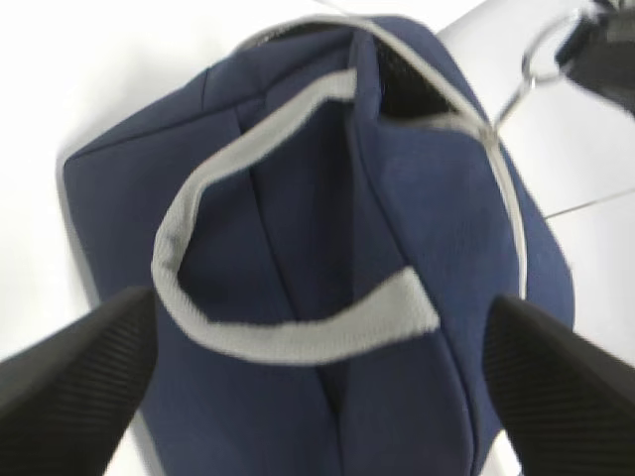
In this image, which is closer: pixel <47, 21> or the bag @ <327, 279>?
the bag @ <327, 279>

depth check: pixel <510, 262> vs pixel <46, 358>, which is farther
pixel <510, 262>

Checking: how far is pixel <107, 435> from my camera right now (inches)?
3.8 inches

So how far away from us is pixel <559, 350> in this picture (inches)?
3.6 inches

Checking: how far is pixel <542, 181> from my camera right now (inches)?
30.5 inches

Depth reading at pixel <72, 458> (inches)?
3.3 inches

